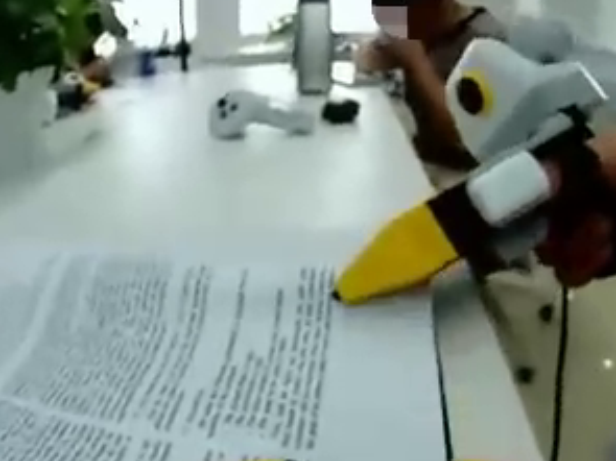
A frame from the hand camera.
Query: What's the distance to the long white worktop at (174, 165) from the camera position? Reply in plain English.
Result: The camera is 17.2 in from the long white worktop at (174, 165).
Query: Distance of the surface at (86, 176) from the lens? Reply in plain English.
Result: I'd estimate 17.2 in.
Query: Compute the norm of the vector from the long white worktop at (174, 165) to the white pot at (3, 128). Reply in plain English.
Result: Looks like 11.5 in.
